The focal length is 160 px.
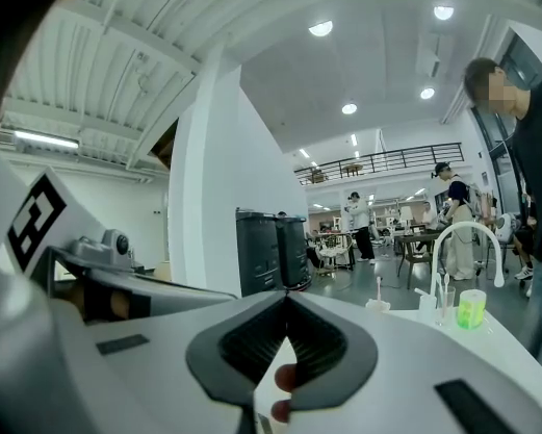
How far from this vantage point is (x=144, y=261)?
3.324 m

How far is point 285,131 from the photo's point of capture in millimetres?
6443

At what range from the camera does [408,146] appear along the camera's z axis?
170.75 inches

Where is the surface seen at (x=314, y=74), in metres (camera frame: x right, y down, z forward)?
(1.223, -4.385, 3.710)

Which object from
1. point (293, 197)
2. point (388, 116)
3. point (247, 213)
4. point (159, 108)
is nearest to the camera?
point (247, 213)

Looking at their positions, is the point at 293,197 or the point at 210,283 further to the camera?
the point at 293,197

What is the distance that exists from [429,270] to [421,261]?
0.727m

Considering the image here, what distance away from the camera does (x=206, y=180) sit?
0.814m

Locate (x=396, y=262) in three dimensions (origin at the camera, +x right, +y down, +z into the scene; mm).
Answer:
(2501, 932, 2506)

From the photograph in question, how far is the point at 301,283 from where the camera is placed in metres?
1.999

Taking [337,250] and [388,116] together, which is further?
[388,116]

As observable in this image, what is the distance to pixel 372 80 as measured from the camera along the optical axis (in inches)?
133.30

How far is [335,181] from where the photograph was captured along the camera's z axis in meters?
5.802

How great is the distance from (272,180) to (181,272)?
215.0cm

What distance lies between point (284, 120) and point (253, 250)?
20.403 feet

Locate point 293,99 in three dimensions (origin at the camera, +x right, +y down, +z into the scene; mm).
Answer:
(728, -4195, 4795)

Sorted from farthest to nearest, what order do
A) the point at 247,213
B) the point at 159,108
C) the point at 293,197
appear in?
the point at 293,197 → the point at 159,108 → the point at 247,213

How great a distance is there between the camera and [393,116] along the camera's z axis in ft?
14.104

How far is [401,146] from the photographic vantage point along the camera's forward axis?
14.799 ft

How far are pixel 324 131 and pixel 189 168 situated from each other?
6.670 m

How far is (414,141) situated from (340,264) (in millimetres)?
5671

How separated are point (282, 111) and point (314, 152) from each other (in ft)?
7.470

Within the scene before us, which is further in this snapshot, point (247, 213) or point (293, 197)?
point (293, 197)
